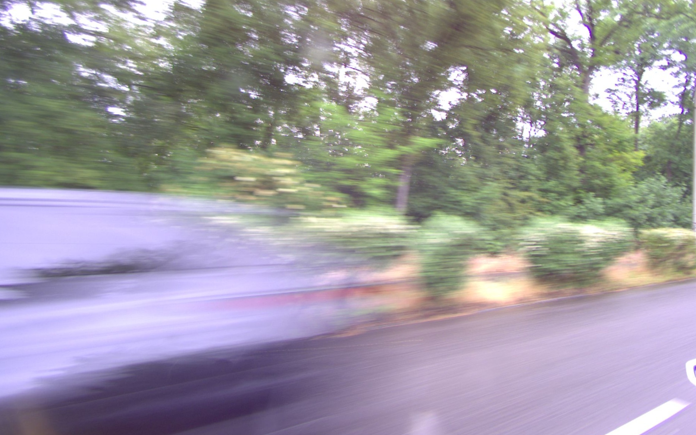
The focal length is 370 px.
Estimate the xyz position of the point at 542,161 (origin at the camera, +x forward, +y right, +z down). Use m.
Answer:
(21.49, 11.40, -3.16)

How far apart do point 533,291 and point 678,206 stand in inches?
1007

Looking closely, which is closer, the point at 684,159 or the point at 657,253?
the point at 657,253

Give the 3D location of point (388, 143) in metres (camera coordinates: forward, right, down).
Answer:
(14.71, 1.63, -2.86)

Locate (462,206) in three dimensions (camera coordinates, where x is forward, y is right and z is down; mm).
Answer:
(14832, 4621, -425)

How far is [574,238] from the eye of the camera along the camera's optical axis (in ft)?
26.3

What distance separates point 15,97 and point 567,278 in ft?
55.2

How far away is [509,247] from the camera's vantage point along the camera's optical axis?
16.5m

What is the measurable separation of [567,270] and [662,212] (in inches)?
807

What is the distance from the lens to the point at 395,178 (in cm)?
1466

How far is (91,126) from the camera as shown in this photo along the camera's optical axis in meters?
11.2

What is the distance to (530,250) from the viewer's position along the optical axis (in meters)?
7.45

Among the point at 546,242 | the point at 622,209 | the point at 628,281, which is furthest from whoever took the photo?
the point at 622,209

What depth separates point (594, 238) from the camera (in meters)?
8.40

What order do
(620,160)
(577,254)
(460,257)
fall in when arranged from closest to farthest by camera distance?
(460,257)
(577,254)
(620,160)

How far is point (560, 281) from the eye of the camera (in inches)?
326

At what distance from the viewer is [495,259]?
1326 cm

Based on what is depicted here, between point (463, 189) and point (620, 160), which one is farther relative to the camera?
point (620, 160)

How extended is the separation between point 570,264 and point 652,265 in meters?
5.14

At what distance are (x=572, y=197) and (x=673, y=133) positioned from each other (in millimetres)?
13920

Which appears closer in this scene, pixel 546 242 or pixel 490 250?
pixel 546 242

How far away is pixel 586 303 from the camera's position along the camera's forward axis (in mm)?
7077

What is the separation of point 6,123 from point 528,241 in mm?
14977
